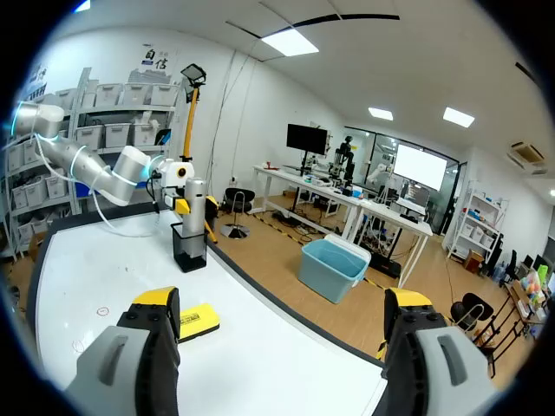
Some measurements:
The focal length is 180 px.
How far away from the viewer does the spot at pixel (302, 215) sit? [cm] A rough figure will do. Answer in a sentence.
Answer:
The camera is separated from the spot at pixel (302, 215) by 316 centimetres.
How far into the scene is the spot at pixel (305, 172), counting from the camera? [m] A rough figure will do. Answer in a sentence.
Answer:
The spot at pixel (305, 172) has a depth from the camera of 2.81 metres.
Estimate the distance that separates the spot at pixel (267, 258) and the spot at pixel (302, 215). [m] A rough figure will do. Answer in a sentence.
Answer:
The distance of the spot at pixel (267, 258) from the spot at pixel (302, 215) is about 1.48 metres.
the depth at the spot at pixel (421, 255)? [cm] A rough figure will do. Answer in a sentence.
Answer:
Measured from the camera, the spot at pixel (421, 255) is 250 centimetres away.
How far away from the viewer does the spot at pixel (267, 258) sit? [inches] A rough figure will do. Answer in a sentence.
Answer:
The z-distance from the camera to the spot at pixel (267, 258) is 72 inches.
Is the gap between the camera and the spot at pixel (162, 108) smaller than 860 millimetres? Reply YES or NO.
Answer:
NO
